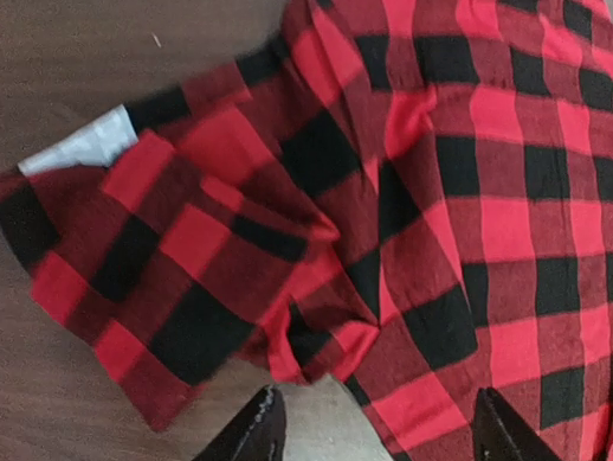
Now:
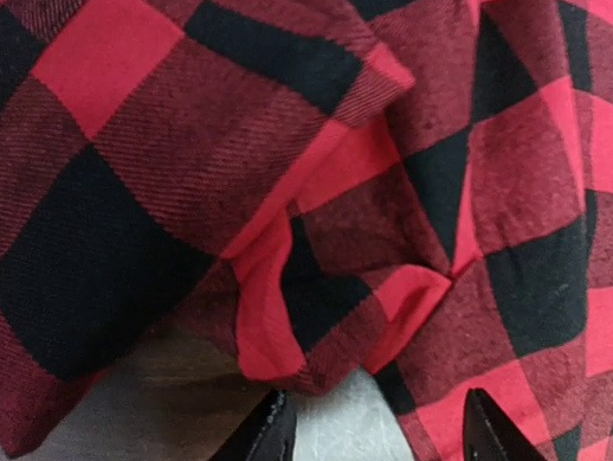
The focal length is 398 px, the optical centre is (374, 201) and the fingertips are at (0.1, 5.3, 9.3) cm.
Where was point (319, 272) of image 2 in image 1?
[306, 327]
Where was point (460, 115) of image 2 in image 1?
[372, 241]
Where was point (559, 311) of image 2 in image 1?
[452, 340]
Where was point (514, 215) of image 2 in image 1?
[414, 289]
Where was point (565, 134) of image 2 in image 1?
[441, 238]
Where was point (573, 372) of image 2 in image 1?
[473, 379]
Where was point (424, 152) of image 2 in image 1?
[354, 263]
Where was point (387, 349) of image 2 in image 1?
[347, 367]
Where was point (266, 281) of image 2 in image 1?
[279, 334]
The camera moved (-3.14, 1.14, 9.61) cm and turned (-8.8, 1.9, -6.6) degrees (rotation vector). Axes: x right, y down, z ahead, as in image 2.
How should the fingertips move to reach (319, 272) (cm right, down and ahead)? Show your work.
Same point in image 1: (306, 327)
Lens distortion: too large to triangulate
Depth ≈ 10.3 cm
Right of the camera = (x − centre x) × depth ÷ focal length = (319 − 374) × 10.3 ÷ 398 = -1.4 cm
Down from the camera = (y − centre y) × depth ÷ focal length = (272 − 201) × 10.3 ÷ 398 = 1.8 cm
From the fingertips = (right, down, depth) − fingertips = (-1.4, 1.8, 10.3) − (0.1, 5.3, 9.3) = (-1.5, -3.5, 1.0) cm
Would the fingertips close on that exact spot? no
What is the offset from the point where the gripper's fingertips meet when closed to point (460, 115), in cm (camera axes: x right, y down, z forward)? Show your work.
Same point in image 1: (372, 241)
Lens distortion: small
Without the rotation = (372, 241) rotated by (8.8, -1.9, 6.6) degrees = (358, 179)
Parallax in x = 358 − 460 = -102 px
Pixels from centre = 358 − 374 = -16 px
Depth = (focal length × move right − pixels from centre × move ahead) ÷ parallax = (398 × (-3.14) − (-16) × 9.61) ÷ (-102) = (-1249.72 − (-153.76)) ÷ (-102) = -1095.96 ÷ (-102) = 10.7 cm
Right of the camera = (x − centre x) × depth ÷ focal length = (460 − 374) × 10.7 ÷ 398 = 2.3 cm
Down from the camera = (y − centre y) × depth ÷ focal length = (115 − 201) × 10.7 ÷ 398 = -2.3 cm
From the fingertips = (right, down, depth) − fingertips = (2.3, -2.3, 10.7) − (0.1, 5.3, 9.3) = (2.2, -7.6, 1.4) cm
Would the fingertips close on that exact spot? no
